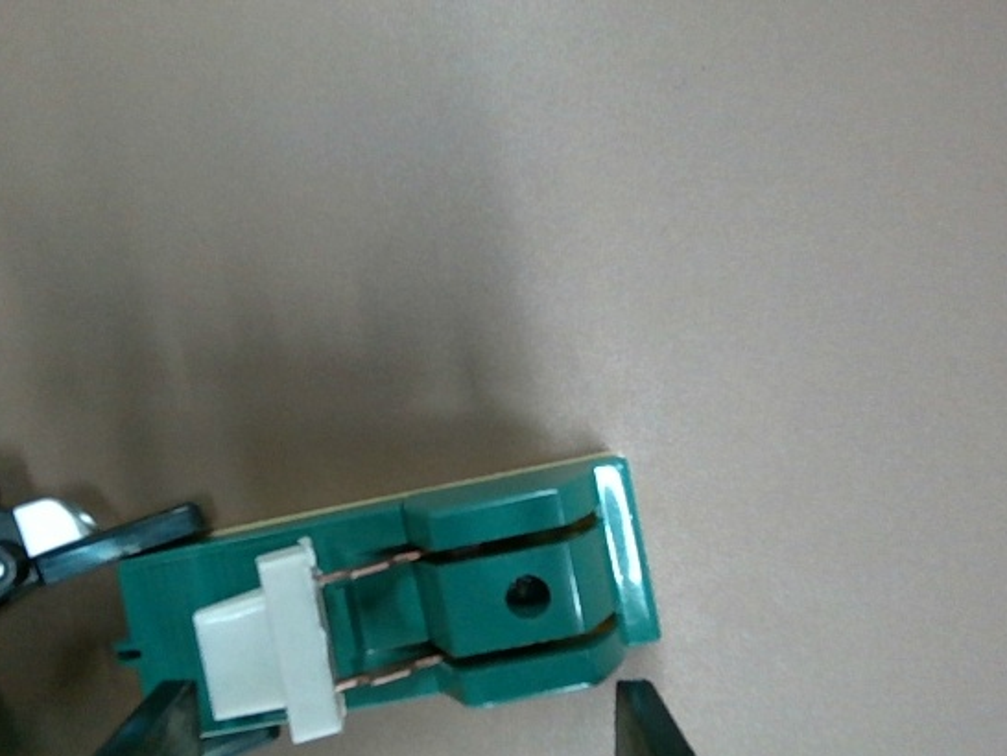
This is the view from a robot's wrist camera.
Would the narrow dark-green load switch make it through a 8 centimeters-wide passage? Write 1 for yes and 0 for no. 1
How long is the narrow dark-green load switch, measured along its longest visible side? 12.0 centimeters.
